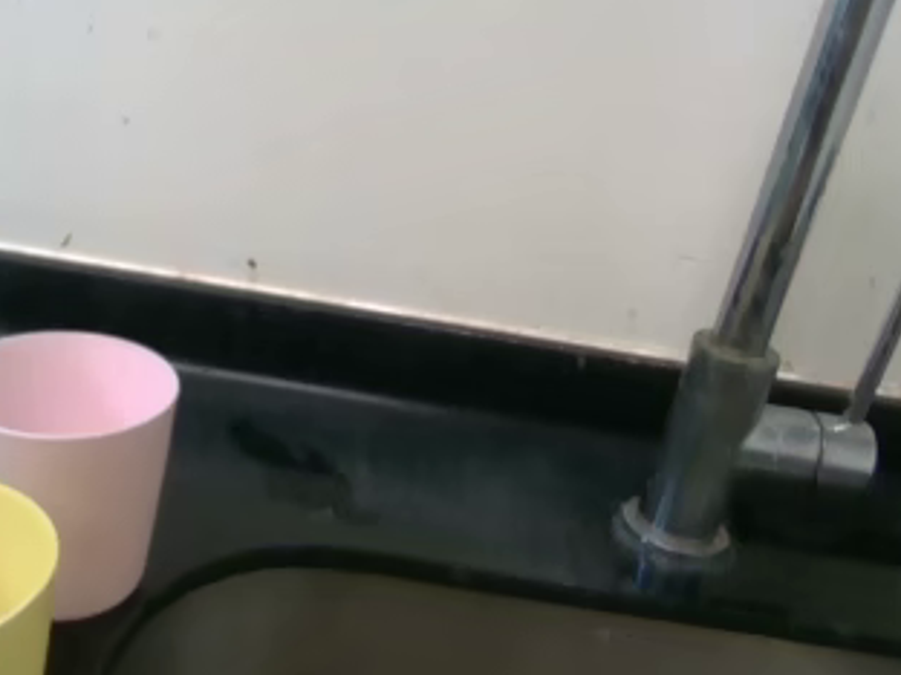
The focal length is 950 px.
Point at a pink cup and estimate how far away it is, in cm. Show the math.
Pixel: (62, 396)
Opposite edges: (59, 333), (59, 618)
Size in the image = 618 − 333 = 285 px
Physical size ≈ 10.2 cm
Depth = focal length × physical size ÷ size in the image = 950 × 10.2 ÷ 285 = 34.0 cm
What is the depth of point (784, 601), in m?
0.402
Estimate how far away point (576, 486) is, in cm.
45.7
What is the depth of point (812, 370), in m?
0.504
